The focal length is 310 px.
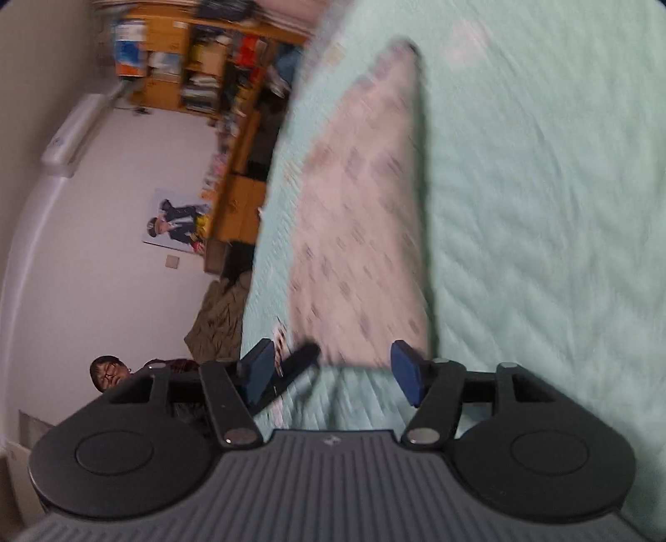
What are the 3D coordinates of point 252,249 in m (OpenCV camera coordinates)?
(-0.401, -0.105, 1.507)

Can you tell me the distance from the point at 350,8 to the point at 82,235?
2.305m

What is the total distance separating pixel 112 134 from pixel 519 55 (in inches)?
120.89

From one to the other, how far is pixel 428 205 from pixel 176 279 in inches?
84.89

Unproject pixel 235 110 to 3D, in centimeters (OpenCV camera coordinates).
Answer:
(-80.1, -130.8, 221.4)

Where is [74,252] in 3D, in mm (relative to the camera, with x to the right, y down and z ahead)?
(-1939, -143, 1725)

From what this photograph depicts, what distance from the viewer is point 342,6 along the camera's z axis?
2.646 ft

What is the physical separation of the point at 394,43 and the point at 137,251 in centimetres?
222.2

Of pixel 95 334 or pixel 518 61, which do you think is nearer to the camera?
pixel 518 61

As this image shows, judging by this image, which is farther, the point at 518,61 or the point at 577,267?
the point at 518,61

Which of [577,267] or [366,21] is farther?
[366,21]

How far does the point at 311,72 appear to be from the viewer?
102.5 centimetres

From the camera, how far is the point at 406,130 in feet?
0.631

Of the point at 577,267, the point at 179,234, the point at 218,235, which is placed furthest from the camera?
the point at 179,234

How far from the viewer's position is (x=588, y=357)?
0.074 metres

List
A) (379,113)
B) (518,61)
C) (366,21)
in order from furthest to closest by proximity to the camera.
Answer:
(366,21) > (379,113) > (518,61)

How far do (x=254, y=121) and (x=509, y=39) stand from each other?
6.897 feet

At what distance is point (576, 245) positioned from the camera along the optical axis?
0.286 feet

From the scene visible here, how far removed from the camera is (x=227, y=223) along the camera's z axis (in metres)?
1.653

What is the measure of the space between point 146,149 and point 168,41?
0.948 metres

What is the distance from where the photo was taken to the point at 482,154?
0.139 meters

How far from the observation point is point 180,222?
6.812ft

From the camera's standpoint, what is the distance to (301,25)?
1826 millimetres
